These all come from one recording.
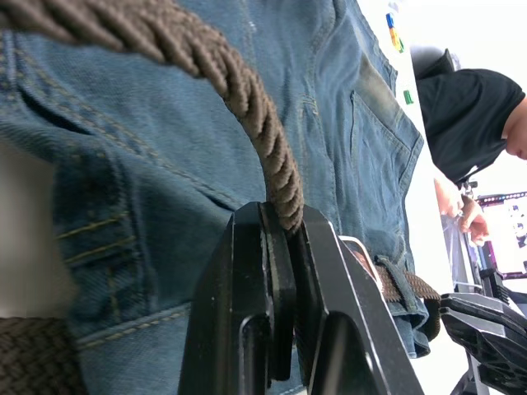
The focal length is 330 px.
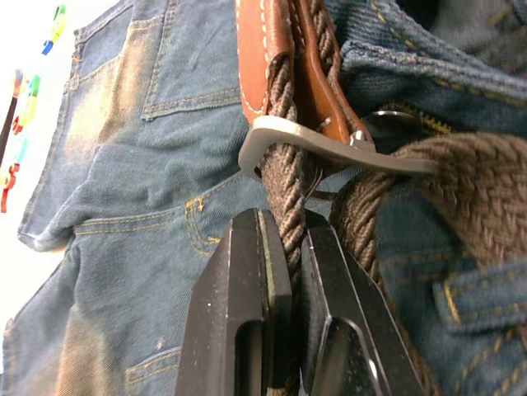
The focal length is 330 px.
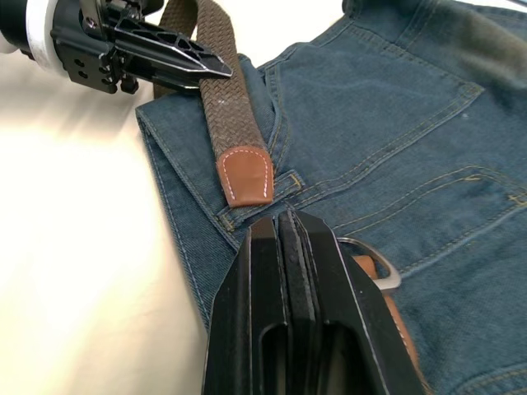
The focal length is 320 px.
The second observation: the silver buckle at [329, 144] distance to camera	8 cm
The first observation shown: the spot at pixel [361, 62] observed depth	37 cm
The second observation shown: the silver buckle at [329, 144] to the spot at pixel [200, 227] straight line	13 cm
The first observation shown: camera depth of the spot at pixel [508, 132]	91 cm
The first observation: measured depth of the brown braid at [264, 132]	7 cm
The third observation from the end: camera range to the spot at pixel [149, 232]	11 cm
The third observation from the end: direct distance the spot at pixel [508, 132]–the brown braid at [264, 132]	112 cm
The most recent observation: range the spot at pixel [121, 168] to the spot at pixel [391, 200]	18 cm
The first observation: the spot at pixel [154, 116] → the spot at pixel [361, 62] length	31 cm
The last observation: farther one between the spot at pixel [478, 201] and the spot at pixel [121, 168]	the spot at pixel [121, 168]
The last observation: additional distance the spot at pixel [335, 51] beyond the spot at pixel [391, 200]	9 cm
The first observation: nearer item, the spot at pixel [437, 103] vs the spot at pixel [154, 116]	the spot at pixel [154, 116]
